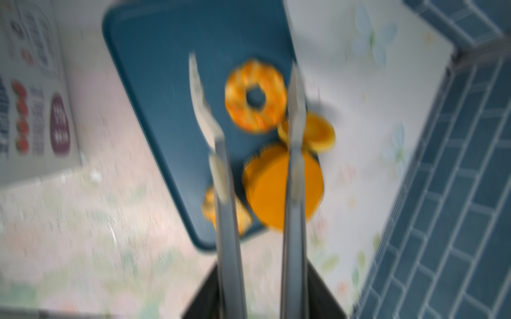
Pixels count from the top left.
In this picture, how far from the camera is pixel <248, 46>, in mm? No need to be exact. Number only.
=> 300
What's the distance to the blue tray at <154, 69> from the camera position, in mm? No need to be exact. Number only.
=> 274
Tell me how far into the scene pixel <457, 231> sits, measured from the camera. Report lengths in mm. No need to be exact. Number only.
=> 381
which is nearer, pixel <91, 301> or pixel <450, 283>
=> pixel <91, 301>
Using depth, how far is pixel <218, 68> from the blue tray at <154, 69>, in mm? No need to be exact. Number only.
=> 96
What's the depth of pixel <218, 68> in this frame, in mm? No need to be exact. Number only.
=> 294
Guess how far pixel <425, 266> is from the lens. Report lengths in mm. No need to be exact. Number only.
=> 416
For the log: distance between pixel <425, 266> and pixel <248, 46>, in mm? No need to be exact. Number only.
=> 580
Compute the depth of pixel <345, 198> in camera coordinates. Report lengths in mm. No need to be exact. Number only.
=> 403
